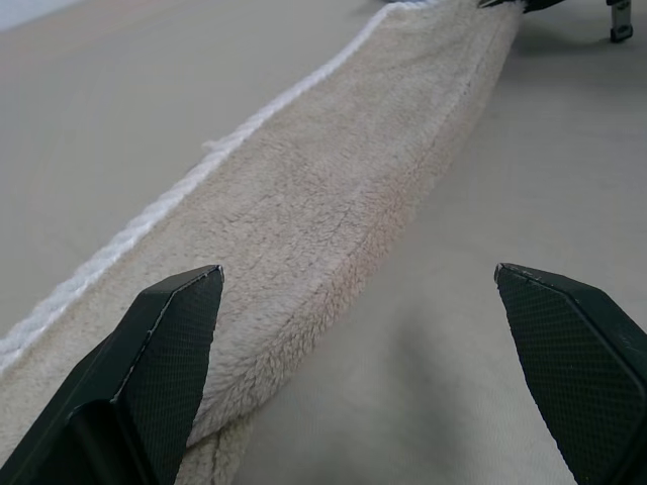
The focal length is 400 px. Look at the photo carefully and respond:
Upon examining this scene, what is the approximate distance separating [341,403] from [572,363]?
0.07 metres

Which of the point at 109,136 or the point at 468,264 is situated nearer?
the point at 468,264

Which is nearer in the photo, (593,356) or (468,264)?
(593,356)

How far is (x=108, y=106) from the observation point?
305mm

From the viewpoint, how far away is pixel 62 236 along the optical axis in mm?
202

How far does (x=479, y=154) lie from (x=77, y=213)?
0.21 m

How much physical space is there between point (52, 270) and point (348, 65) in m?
0.22

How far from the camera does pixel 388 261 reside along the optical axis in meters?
0.16

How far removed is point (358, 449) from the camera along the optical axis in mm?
119

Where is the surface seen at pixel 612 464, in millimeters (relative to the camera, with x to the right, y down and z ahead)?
(45, 35, 62)

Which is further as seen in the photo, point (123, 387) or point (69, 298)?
point (69, 298)

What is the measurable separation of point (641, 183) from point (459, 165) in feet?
0.26

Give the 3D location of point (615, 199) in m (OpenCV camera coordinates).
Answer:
(0.126, -0.019, 0.170)

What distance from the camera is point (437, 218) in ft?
0.57

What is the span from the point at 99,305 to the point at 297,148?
0.12m

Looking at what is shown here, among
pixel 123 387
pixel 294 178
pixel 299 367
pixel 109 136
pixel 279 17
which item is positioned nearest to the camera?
pixel 123 387

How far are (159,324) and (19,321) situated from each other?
0.455 feet

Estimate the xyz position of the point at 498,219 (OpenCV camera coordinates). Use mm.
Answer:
(75, -11, 171)

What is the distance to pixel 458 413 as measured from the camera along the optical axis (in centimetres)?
12.2

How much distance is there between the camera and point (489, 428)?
0.12m

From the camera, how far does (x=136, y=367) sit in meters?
0.06

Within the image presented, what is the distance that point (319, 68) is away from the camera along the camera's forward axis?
0.28 metres

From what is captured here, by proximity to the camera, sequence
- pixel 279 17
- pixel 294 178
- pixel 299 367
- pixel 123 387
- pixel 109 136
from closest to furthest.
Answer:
pixel 123 387 → pixel 299 367 → pixel 294 178 → pixel 109 136 → pixel 279 17
